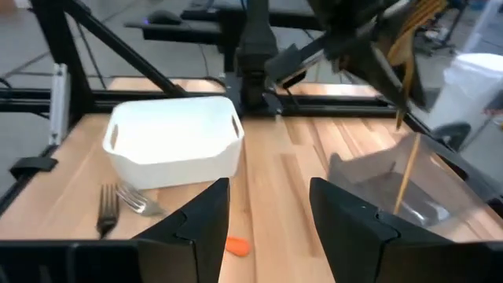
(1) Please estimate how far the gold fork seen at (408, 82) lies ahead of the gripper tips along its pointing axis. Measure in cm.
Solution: 11.8
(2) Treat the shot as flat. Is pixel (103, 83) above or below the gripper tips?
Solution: Above
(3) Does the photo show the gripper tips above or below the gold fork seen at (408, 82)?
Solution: Below
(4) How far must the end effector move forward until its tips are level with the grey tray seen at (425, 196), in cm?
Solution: 26.0
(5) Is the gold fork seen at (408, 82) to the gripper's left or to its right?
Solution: right
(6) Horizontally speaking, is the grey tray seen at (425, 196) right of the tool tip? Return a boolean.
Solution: True
